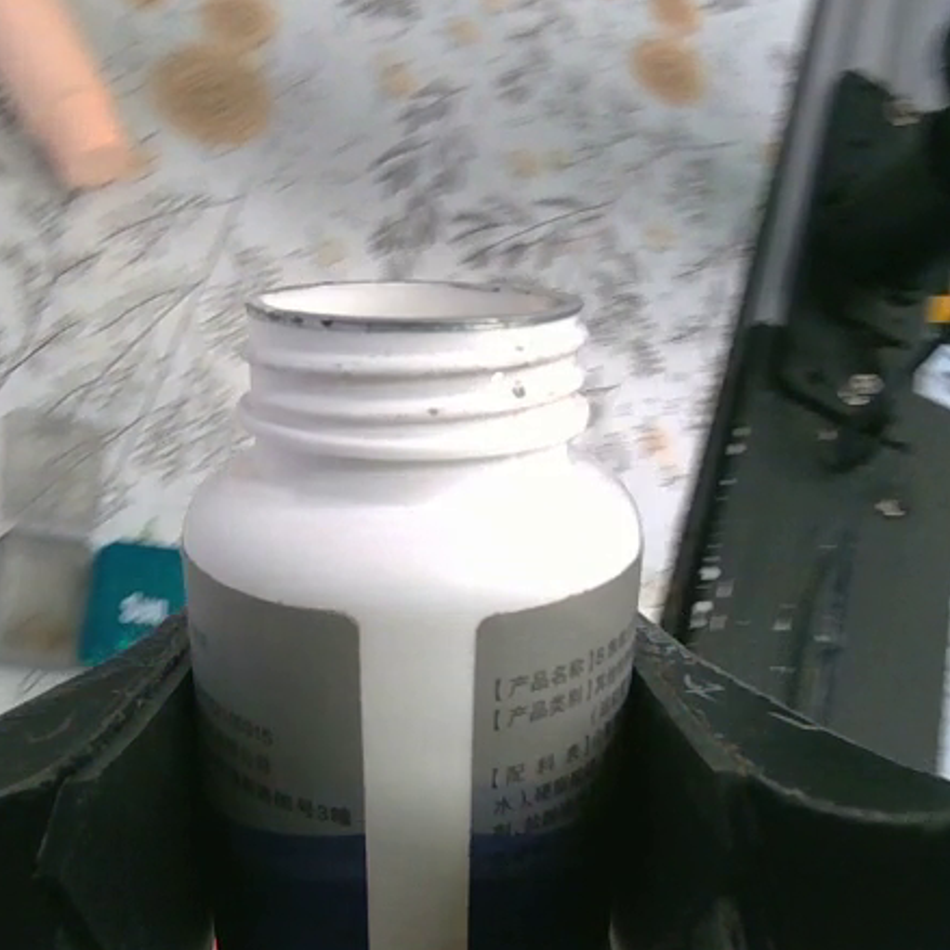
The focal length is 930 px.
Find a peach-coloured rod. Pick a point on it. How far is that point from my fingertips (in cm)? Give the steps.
Where the fingertips would meet: at (412, 603), depth ~ 14.9 cm
Peach-coloured rod: at (48, 63), depth ~ 30.7 cm
Forward = object depth - fingertip depth = 30.7 - 14.9 = 15.8 cm
Right of the fingertips ~ -12.3 cm
Down from the fingertips ~ -15.9 cm
Total distance = sqrt(forward**2 + right**2 + down**2) = sqrt(15.8**2 + (-12.3)**2 + (-15.9)**2) = 25.6 cm
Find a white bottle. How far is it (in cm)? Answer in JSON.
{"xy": [412, 546], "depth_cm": 8.2}
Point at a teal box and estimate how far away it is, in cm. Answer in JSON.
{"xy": [137, 583], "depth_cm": 27.3}
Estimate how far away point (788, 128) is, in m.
0.457
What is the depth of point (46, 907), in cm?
6.9
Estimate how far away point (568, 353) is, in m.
0.088
